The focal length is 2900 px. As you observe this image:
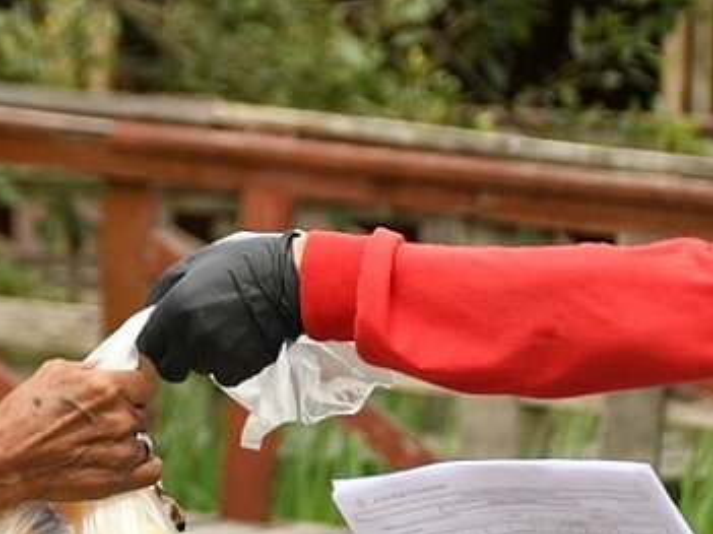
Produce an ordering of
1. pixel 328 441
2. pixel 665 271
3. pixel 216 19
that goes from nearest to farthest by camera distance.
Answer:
pixel 665 271 → pixel 328 441 → pixel 216 19

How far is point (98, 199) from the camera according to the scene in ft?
31.2

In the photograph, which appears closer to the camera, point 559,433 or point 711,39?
point 559,433

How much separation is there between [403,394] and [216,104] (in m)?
0.98

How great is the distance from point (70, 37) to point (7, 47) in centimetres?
20

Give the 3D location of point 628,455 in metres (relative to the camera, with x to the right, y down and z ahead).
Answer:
(0.59, 0.41, 6.31)

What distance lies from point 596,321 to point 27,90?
598cm

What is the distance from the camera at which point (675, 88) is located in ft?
38.8

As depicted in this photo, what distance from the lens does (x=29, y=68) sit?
8.83 meters

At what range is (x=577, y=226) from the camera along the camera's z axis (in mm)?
6490

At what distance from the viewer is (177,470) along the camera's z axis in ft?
23.7

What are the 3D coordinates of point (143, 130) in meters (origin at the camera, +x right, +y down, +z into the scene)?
(-0.50, -0.32, 6.78)

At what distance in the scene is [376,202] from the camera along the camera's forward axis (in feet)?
21.8

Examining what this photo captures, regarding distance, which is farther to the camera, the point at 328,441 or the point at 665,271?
the point at 328,441

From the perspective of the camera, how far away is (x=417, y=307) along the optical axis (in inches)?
91.7

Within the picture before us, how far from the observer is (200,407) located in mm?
7630

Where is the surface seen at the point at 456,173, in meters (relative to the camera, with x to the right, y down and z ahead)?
(0.23, -0.21, 6.59)

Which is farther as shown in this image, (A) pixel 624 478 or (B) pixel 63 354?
(B) pixel 63 354

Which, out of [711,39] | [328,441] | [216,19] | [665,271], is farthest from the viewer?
[711,39]

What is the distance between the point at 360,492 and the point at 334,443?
4.65 metres

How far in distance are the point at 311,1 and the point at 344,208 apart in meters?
1.61

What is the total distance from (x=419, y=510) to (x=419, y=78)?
21.5 feet

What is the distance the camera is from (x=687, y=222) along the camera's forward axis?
21.0 feet
